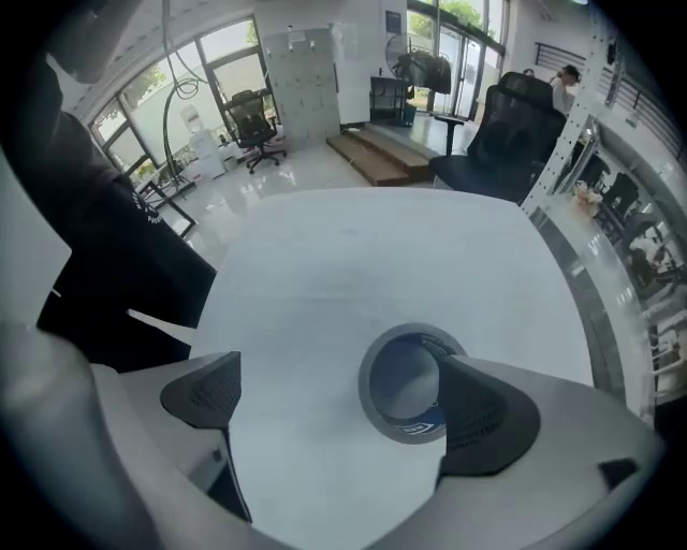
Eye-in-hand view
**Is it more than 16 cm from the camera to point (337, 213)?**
Yes.

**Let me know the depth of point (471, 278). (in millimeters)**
~200 mm.

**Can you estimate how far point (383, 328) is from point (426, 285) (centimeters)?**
~8.3 cm.

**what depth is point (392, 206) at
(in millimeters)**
~282 mm.

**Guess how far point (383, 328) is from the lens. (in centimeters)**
~18.0 cm.

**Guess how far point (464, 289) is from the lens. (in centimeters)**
~19.4 cm.

